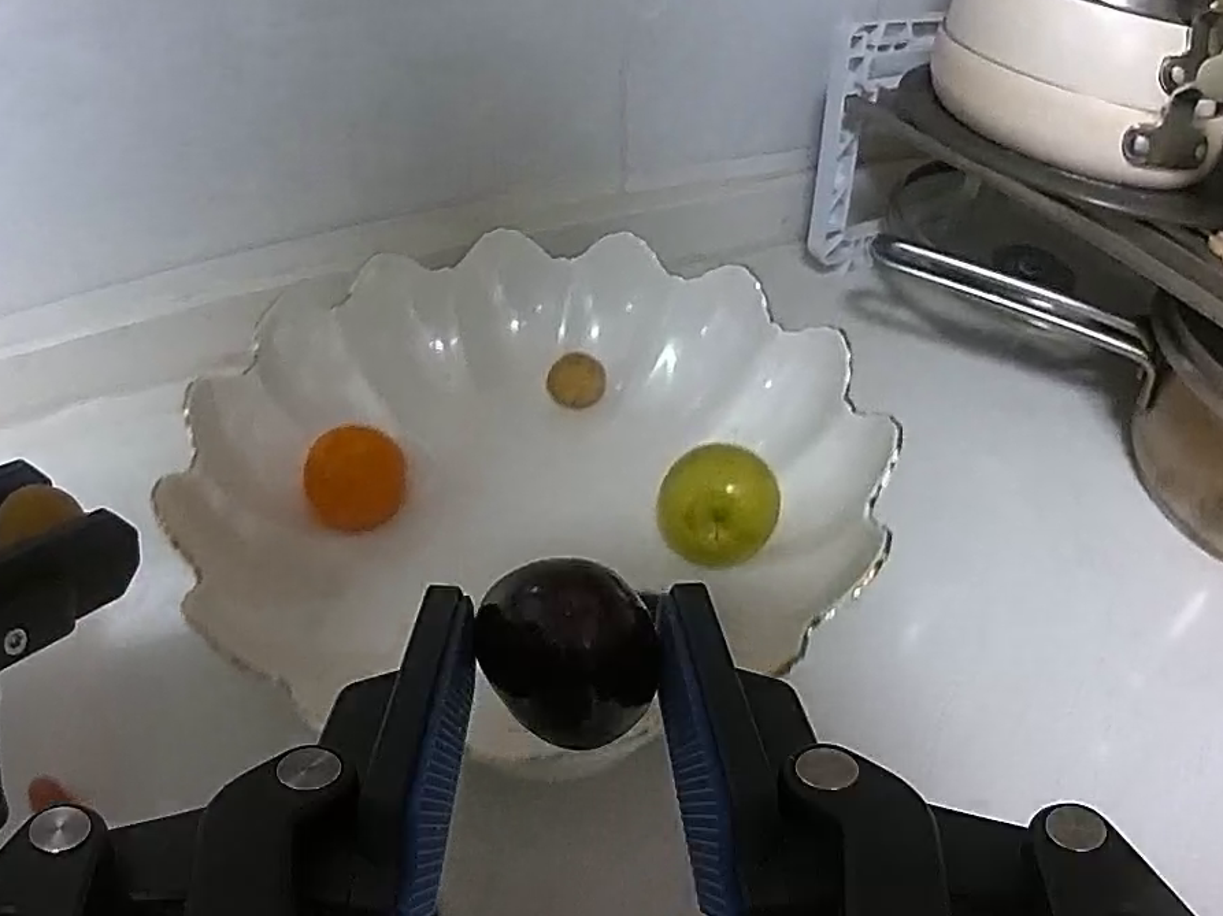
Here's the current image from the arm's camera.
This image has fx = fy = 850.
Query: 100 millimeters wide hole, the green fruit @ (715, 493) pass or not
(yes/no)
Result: yes
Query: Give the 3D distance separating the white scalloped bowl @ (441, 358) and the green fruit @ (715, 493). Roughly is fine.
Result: approx 163 millimeters
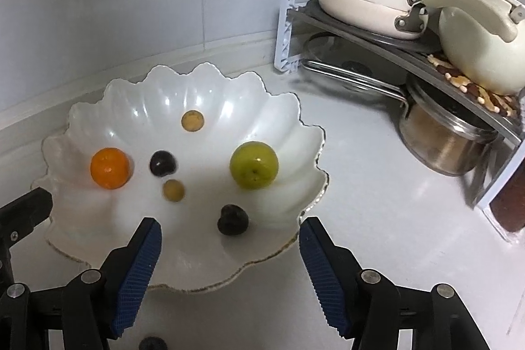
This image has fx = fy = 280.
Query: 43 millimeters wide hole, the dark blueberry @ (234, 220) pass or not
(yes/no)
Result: yes
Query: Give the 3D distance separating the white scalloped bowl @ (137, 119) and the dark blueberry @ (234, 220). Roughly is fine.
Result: approx 184 millimeters
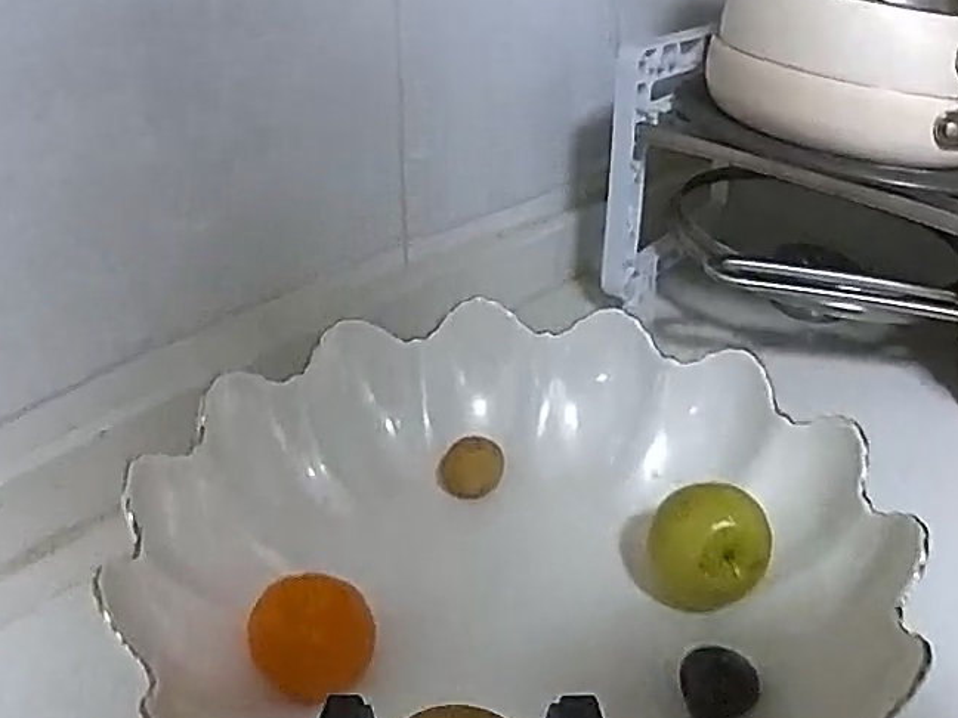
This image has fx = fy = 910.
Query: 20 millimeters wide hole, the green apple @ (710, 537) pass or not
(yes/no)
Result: no
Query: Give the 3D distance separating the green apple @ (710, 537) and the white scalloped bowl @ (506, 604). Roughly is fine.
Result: approx 84 millimeters
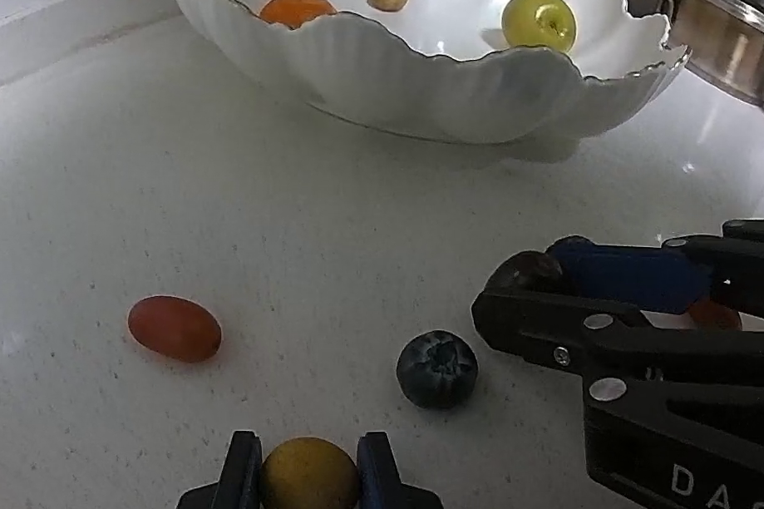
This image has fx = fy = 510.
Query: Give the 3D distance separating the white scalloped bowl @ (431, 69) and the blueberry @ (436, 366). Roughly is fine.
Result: approx 97 millimeters
